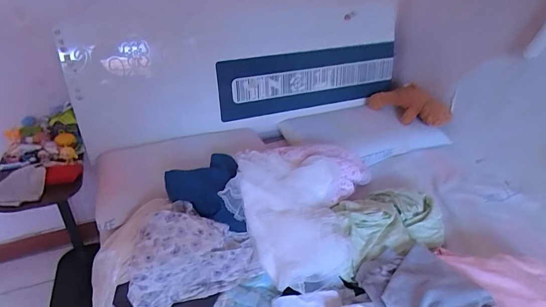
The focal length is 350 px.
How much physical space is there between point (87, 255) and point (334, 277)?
4.633 ft

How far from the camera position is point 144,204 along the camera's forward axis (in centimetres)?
124.1

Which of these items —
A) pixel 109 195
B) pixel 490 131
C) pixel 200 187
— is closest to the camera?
pixel 200 187

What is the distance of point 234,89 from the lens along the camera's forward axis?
165.4 cm

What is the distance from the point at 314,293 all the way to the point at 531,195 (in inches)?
39.46

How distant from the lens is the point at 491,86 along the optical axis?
150.5cm

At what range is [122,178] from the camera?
68.18 inches

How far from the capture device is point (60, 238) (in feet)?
6.174

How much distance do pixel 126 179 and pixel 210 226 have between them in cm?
84.8

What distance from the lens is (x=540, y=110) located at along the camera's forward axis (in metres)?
1.369

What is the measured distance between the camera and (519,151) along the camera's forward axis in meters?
1.440

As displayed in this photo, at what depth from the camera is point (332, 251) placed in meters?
1.085

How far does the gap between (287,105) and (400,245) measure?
37.24 inches

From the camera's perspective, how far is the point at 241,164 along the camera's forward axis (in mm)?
1223

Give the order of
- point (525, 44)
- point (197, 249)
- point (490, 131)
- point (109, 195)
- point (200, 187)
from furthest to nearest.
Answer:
point (109, 195) > point (490, 131) > point (525, 44) > point (200, 187) > point (197, 249)

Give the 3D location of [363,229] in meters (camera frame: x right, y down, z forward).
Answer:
(0.292, 0.245, 1.141)

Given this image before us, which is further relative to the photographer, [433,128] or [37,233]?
[37,233]

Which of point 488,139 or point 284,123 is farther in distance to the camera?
point 284,123

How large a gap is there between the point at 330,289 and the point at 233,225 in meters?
0.354

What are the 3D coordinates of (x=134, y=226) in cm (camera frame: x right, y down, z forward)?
(-42.7, 22.6, 109.1)

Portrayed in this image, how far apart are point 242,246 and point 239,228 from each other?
0.218ft

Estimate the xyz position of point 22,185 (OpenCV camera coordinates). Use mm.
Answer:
(-916, 118, 1295)
